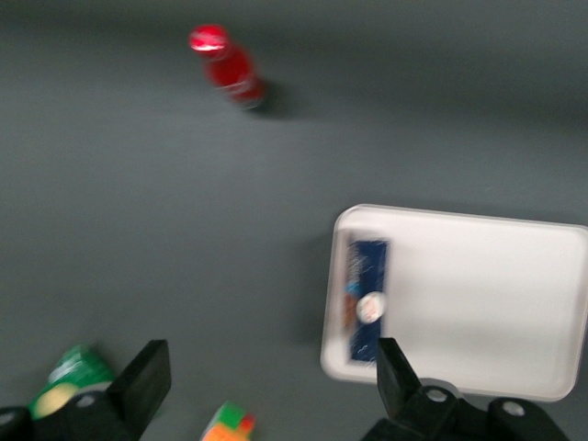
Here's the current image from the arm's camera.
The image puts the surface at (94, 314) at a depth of 55cm.
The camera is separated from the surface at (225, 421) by 52cm.
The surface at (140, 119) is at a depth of 52cm.
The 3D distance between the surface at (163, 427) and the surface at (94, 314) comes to 22cm.
